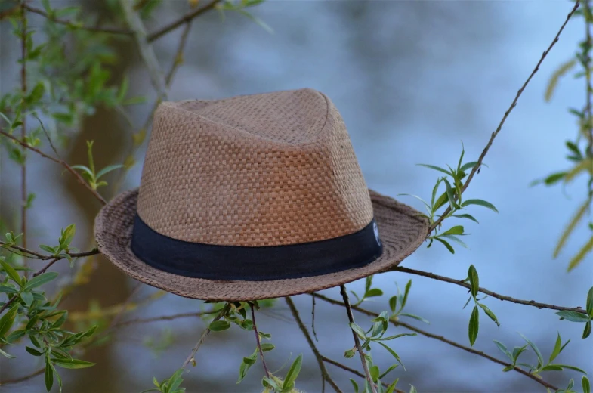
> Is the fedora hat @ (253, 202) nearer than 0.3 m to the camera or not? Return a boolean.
false
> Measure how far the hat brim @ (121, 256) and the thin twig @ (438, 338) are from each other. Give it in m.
Estimated: 0.279 m.
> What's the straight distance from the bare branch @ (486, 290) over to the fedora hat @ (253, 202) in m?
About 0.193 m, straight-line.
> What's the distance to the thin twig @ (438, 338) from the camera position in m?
Depth: 0.683 m.
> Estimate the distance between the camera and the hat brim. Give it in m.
Depth: 0.680 m.
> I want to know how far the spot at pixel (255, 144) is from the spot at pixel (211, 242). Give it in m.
approx 0.086 m
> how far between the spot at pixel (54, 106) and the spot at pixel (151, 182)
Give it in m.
About 0.249 m, straight-line.
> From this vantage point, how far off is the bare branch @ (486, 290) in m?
Depth: 0.614 m.
